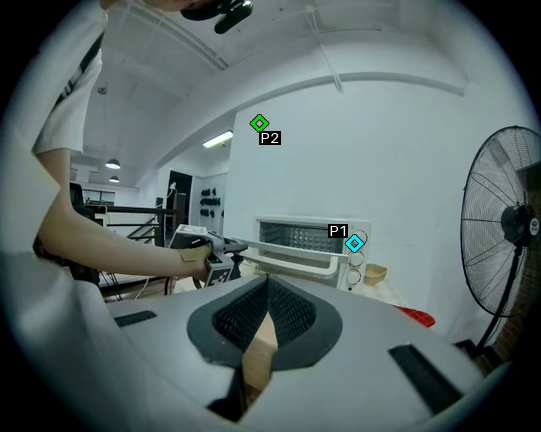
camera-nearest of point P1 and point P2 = point P1
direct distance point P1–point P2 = 115.8 centimeters
